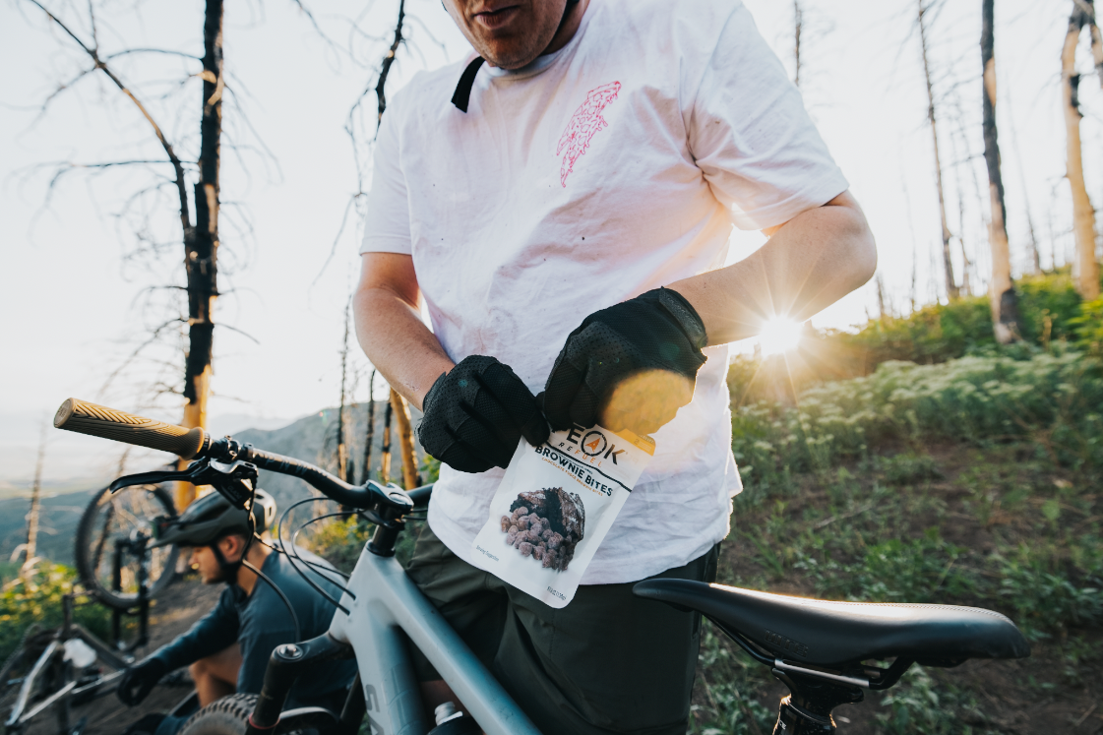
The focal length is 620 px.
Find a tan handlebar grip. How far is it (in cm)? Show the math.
Position in the image: (128, 428)
Endpoints: (57, 411), (202, 445)
Size in the image = sqrt((202 - 57)**2 + (445 - 411)**2) = 149 px
Physical size ~ 11.6 cm
Distance from the camera = focal length * physical size / size in the image = 620 * 11.6 / 149 = 48.3 cm
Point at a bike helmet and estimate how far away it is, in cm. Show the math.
Position in the image: (213, 520)
Endpoints: (153, 533), (275, 508)
Size in the image = sqrt((275 - 153)**2 + (533 - 508)**2) = 125 px
Physical size ~ 31.1 cm
Distance from the camera = focal length * physical size / size in the image = 620 * 31.1 / 125 = 154.3 cm
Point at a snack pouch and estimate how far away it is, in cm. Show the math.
Position in the image: (559, 508)
Endpoints: (504, 581), (619, 433)
Size in the image = sqrt((619 - 504)**2 + (581 - 433)**2) = 187 px
Physical size ~ 14.7 cm
Distance from the camera = focal length * physical size / size in the image = 620 * 14.7 / 187 = 48.7 cm
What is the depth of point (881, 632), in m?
0.393
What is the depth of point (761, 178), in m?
0.488
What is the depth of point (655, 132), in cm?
51.4
